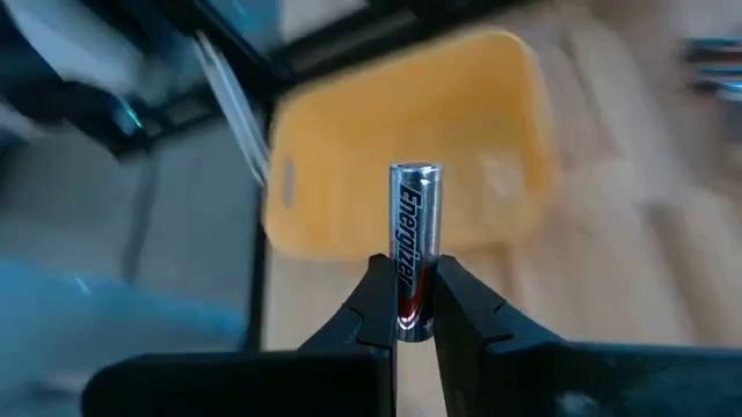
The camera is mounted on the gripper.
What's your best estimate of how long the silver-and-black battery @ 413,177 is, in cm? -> about 4.7 cm
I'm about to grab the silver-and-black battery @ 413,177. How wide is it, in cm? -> about 1.3 cm
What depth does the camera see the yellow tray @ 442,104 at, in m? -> about 0.308 m
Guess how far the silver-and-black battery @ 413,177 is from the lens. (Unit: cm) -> about 9.0 cm
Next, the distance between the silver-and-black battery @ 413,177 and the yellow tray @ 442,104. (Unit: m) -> about 0.236 m
